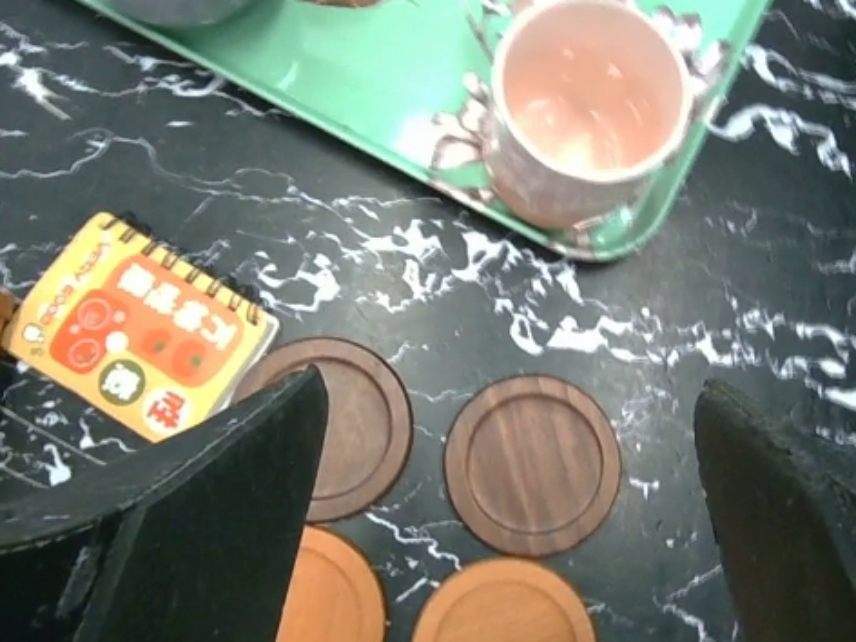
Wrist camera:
width of the small orange notebook in m? No need to be exact.
0.11

How much is the width of the dark coaster seen at (x=534, y=452) in m? No need to be exact.
0.09

How far back from the lens is the brown coaster seen at (x=505, y=639) in m? No need to be exact.
0.34

How long would a straight line from the dark coaster seen at (x=534, y=452) to the brown coaster seen at (x=505, y=639) be in m? No need to be exact.
0.09

